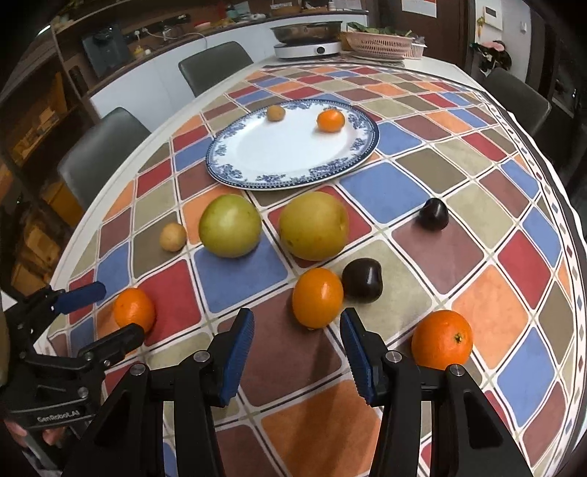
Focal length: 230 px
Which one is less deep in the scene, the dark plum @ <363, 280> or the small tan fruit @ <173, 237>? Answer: The dark plum
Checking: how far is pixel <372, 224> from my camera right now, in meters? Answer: Roughly 0.178 meters
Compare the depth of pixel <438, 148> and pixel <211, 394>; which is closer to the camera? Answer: Pixel <211, 394>
